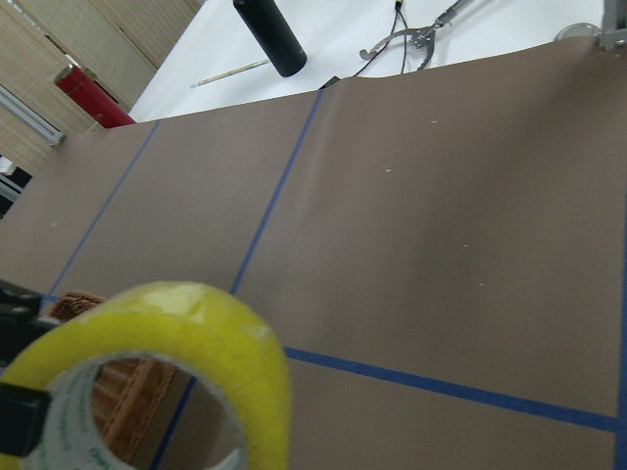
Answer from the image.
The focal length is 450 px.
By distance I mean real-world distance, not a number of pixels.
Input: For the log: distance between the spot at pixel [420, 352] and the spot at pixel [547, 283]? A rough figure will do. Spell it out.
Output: Twelve centimetres.
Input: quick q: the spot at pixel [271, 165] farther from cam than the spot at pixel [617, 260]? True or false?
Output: True.
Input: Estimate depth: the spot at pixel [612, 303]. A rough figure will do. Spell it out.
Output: Thirty-four centimetres.
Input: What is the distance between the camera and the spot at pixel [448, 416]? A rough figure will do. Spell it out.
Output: Thirty-five centimetres.
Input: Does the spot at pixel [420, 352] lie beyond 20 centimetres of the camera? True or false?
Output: True.
